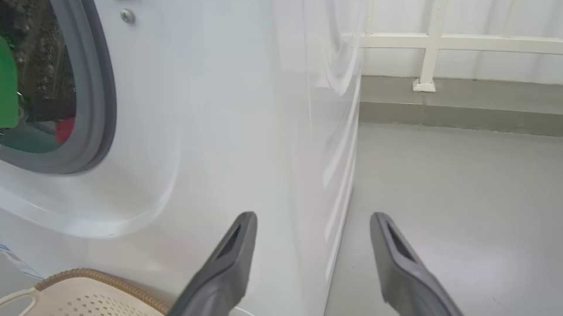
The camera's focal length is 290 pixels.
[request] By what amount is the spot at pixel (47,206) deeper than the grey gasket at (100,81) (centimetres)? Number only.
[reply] 15.7
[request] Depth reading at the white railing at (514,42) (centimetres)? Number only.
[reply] 75.9
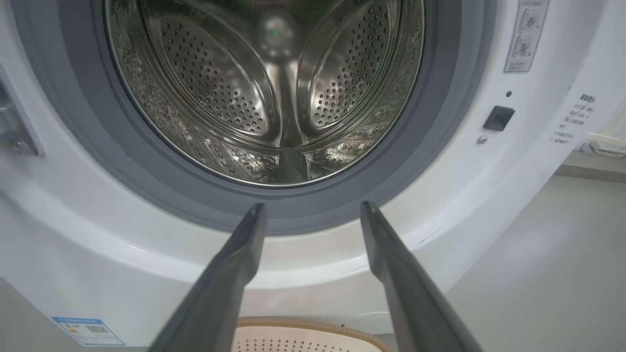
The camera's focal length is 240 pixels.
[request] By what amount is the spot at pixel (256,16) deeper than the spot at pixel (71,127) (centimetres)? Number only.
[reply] 24.7
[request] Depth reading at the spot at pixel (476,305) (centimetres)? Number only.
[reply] 54.8
